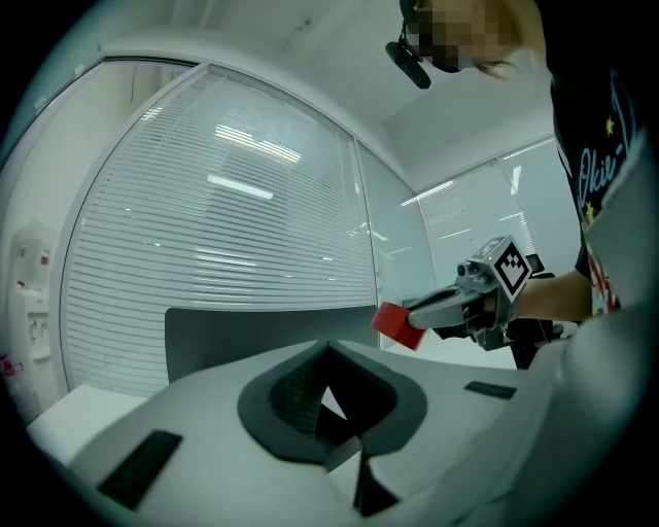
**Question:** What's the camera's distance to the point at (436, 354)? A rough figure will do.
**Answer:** The point at (436, 354) is at a depth of 56cm.

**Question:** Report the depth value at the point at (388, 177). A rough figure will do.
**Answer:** The range from the camera to the point at (388, 177) is 137cm.

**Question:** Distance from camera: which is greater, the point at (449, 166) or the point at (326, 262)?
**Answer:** Depth comparison of the point at (449, 166) and the point at (326, 262): the farther is the point at (449, 166).

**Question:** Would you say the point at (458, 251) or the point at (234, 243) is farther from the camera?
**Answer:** Between the point at (458, 251) and the point at (234, 243), the greater distance from the camera belongs to the point at (458, 251).

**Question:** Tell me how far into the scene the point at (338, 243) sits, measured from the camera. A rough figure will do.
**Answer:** Looking through the camera, the point at (338, 243) is about 71cm away.

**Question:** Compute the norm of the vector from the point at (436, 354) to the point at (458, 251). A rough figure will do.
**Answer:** A straight line from the point at (436, 354) to the point at (458, 251) would be 138cm long.

